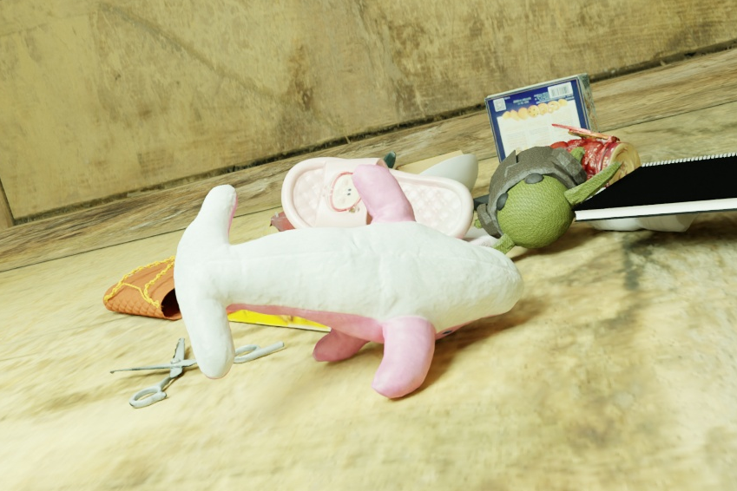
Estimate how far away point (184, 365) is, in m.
0.712
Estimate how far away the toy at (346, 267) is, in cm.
60.8
